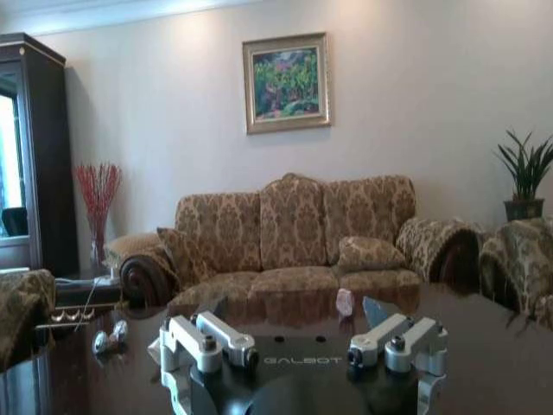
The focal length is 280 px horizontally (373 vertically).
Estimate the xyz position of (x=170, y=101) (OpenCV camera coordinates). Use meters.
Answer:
(-1.057, -0.804, 2.715)

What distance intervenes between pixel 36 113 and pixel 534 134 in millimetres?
4366

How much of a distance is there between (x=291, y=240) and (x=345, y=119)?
101.2 cm

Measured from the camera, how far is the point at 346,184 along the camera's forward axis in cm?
235.3

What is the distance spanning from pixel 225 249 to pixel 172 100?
4.134 ft

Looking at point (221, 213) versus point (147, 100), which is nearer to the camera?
point (221, 213)

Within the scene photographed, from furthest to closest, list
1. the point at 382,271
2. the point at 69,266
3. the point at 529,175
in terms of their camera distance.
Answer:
the point at 69,266, the point at 529,175, the point at 382,271

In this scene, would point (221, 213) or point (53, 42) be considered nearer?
point (221, 213)

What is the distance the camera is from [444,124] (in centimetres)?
253.6

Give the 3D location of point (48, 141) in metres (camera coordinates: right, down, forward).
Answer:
(-2.073, -0.476, 2.499)

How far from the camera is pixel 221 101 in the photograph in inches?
105.59

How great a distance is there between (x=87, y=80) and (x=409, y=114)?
311.5 cm

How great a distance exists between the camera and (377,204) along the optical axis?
7.447ft

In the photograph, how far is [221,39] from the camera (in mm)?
2674

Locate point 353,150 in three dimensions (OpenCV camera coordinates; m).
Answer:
(0.687, -0.425, 2.598)

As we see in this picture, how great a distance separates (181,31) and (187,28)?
62 mm

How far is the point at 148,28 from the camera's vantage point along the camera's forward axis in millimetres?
2723

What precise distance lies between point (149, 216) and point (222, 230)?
2.904 ft

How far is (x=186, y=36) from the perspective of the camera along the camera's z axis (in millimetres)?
2697

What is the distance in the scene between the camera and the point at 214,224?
2.371 m

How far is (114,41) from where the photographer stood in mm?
2748

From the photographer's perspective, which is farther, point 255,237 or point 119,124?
point 119,124

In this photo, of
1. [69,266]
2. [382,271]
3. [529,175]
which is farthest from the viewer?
[69,266]
